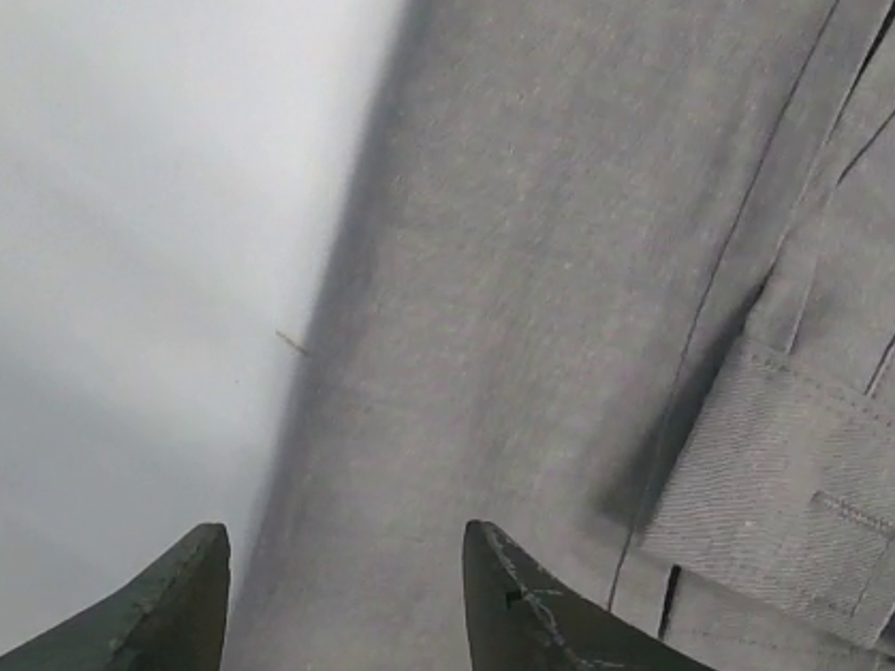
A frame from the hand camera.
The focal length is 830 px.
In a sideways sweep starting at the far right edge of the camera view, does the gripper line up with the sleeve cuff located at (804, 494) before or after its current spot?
Before.

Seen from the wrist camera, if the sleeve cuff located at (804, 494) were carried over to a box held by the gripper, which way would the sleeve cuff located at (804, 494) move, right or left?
Left.

